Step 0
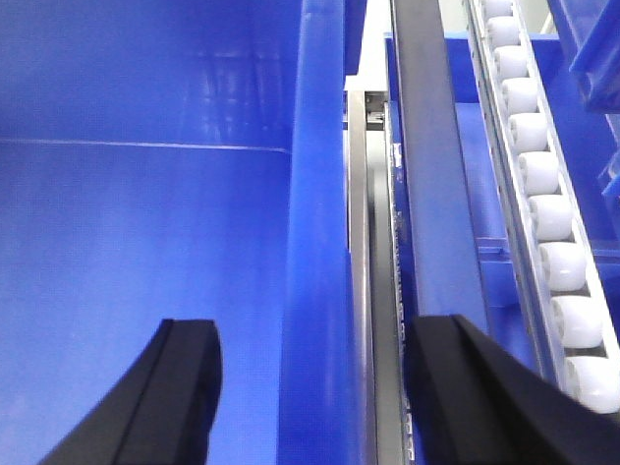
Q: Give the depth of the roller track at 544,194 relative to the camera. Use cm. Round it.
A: Estimated at 33 cm.
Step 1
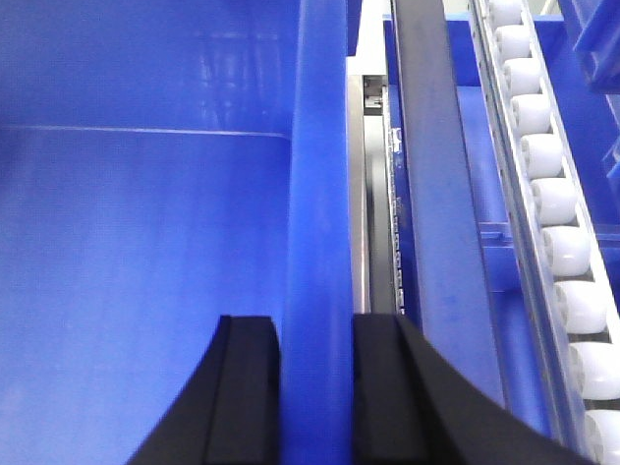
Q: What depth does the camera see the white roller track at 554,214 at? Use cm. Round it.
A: I'd say 31 cm.
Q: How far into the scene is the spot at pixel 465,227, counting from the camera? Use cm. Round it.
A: 29 cm from the camera.
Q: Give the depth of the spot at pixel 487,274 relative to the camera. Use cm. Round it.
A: Maybe 28 cm.
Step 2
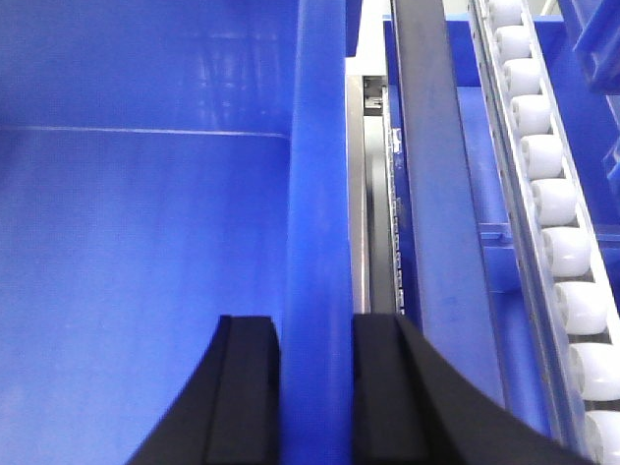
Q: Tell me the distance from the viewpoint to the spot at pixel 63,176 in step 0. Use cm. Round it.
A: Approximately 32 cm.
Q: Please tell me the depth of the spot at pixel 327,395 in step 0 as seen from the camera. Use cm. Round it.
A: 12 cm.
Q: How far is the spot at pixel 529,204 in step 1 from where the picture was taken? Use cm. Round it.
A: 31 cm from the camera.
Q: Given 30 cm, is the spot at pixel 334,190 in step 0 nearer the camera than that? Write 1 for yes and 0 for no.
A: 1
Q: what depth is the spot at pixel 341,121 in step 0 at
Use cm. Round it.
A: Around 16 cm.
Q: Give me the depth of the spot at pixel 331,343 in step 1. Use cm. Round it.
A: The spot at pixel 331,343 in step 1 sits about 10 cm away.
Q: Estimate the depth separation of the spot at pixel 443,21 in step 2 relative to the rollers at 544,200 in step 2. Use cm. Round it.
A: Depth difference is 5 cm.
